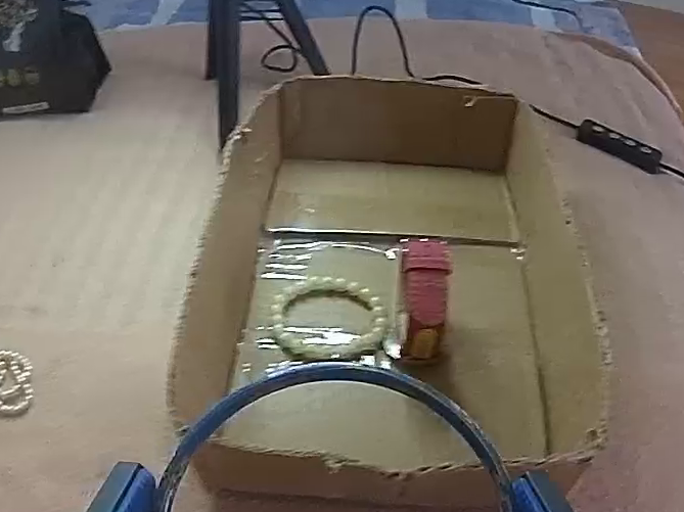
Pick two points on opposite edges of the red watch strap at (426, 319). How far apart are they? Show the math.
Physical size: about 5.8 cm
Edge pixels: (426, 240), (426, 364)
Apparent size = 364 - 240 = 124 px
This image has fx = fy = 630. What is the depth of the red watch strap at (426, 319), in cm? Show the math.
Distance = focal length * physical size / apparent size = 630 * 5.8 / 124 = 29.5 cm
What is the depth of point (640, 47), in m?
1.29
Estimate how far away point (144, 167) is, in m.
0.44
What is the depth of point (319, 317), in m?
0.33
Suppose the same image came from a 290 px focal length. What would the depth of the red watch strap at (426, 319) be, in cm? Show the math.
Distance = focal length * physical size / apparent size = 290 * 5.8 / 124 = 13.6 cm
